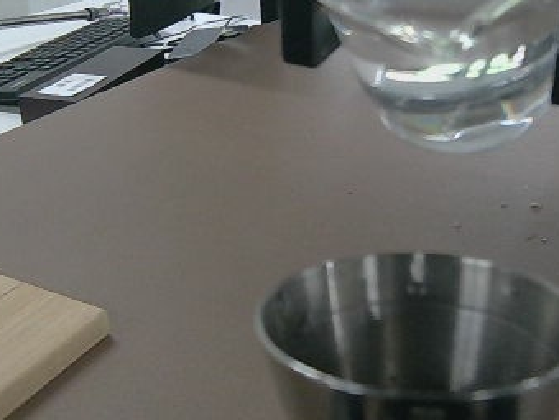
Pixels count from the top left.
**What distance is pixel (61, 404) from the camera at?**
Around 40.2 cm.

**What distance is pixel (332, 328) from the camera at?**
Around 11.9 cm.

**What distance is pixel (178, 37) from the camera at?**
Around 122.4 cm.

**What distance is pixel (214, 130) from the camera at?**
Around 72.7 cm.

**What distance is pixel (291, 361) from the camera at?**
Around 10.4 cm.

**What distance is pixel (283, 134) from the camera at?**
Around 71.7 cm.

